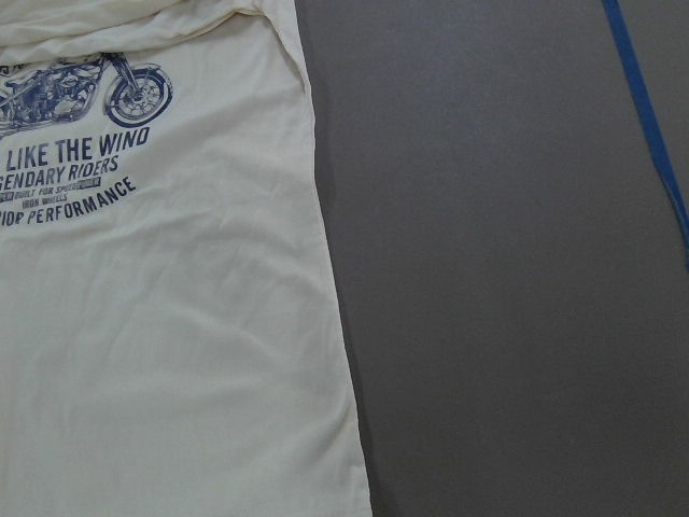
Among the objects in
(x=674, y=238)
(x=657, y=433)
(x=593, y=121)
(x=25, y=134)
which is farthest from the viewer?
(x=25, y=134)

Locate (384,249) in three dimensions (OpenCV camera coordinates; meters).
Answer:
(0.024, -0.005, 0.309)

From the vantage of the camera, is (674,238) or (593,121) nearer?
(674,238)

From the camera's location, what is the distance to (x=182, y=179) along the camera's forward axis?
0.338m

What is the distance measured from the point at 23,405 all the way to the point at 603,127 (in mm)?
402

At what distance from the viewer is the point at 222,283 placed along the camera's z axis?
31.4 centimetres

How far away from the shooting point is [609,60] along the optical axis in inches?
12.78

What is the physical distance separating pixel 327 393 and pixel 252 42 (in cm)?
25.4

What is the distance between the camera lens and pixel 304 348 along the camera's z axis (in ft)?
0.972

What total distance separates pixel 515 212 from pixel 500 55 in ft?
0.372

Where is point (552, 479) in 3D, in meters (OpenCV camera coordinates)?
(0.109, 0.118, 0.262)

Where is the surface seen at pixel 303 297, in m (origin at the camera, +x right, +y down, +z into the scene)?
(-0.026, 0.025, 0.305)

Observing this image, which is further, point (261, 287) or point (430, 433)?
point (261, 287)

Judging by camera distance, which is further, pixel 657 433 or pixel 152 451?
pixel 152 451

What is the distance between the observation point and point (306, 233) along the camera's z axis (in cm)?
31.7

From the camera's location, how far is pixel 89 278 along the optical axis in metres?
0.326

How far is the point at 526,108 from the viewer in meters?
0.323

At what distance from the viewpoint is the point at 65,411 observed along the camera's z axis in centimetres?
30.3

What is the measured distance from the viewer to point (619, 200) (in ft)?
0.979

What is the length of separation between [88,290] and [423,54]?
10.81 inches

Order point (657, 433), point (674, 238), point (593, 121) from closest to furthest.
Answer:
point (657, 433)
point (674, 238)
point (593, 121)

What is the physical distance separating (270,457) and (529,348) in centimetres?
15.8

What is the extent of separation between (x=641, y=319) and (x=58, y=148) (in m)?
0.393
